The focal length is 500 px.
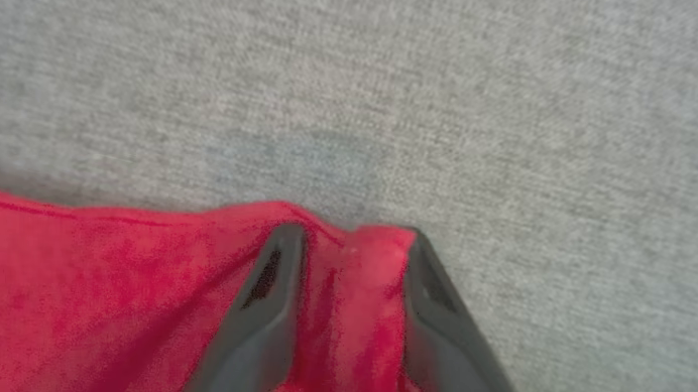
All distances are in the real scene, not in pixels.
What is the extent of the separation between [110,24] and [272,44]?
1.25 inches

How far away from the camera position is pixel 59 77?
0.307ft

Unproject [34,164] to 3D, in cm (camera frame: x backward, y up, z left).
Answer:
(-9.4, 0.6, 6.1)

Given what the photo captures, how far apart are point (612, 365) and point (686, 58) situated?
6.4 cm

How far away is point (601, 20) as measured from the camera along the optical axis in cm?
10.1

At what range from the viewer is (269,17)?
0.096 m

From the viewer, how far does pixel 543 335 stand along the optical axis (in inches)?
4.01

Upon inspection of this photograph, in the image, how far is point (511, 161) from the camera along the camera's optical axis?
0.100 meters

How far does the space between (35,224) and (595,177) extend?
109 millimetres

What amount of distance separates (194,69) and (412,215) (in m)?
0.051

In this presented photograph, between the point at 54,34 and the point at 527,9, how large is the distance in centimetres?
9.3

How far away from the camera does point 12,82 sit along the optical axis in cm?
9.3

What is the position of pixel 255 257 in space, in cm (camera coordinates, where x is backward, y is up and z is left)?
(-9.4, -1.2, 1.8)

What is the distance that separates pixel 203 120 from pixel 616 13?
8.5cm

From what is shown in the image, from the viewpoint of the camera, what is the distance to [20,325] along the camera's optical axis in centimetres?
9.0

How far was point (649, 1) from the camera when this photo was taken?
10.1 cm

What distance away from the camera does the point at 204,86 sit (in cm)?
9.5

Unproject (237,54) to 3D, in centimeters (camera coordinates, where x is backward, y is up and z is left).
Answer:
(-9.6, 2.7, 2.2)
